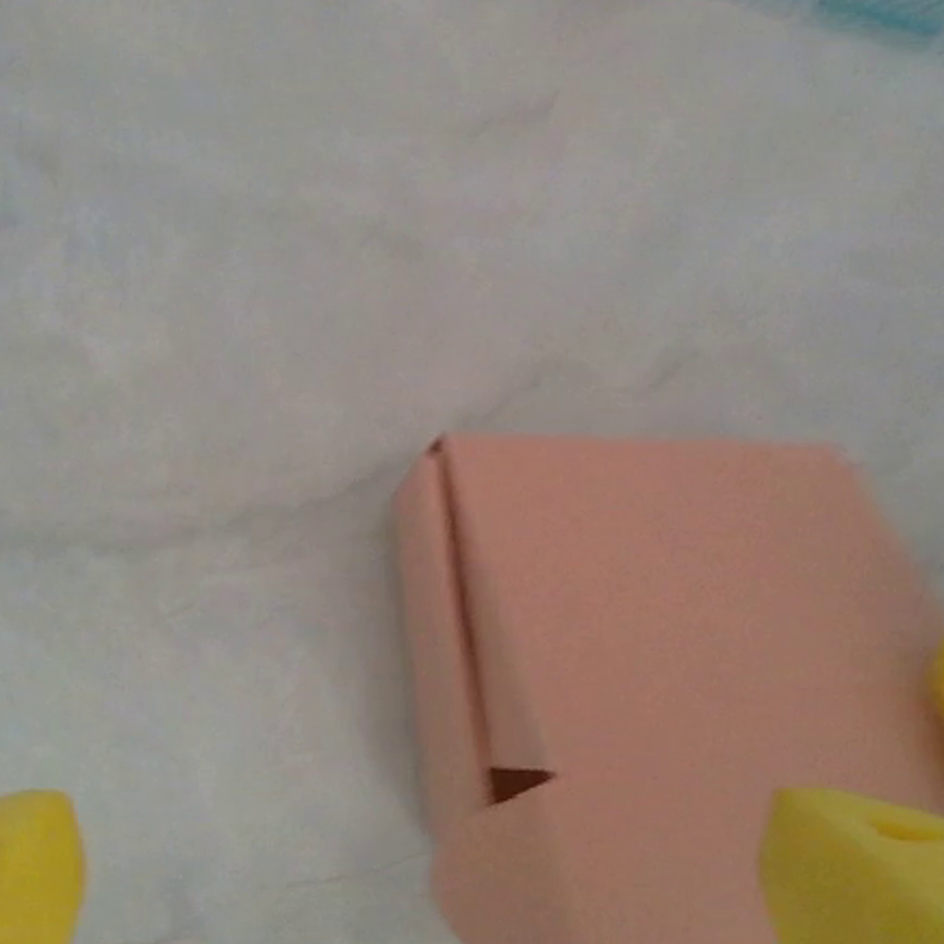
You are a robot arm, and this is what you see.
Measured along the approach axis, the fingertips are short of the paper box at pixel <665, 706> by 9.1cm.
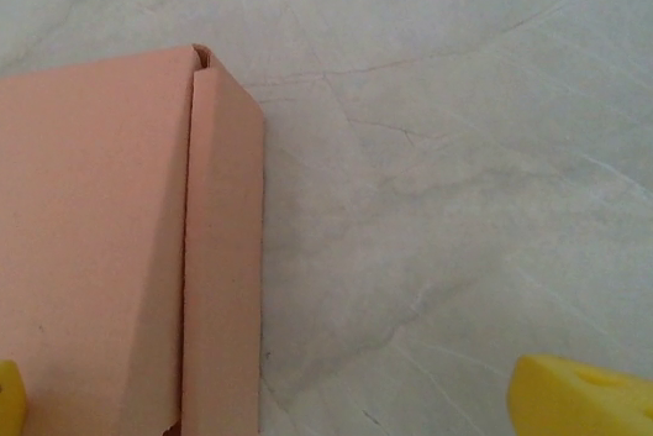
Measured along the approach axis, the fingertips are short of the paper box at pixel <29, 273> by 2.5cm.
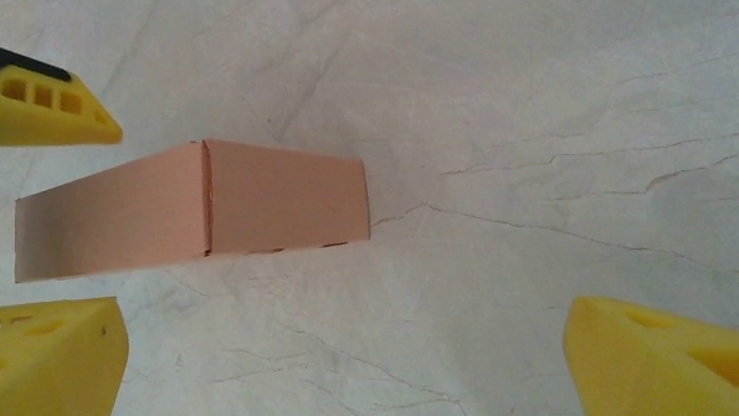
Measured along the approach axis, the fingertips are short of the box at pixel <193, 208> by 7.2cm.
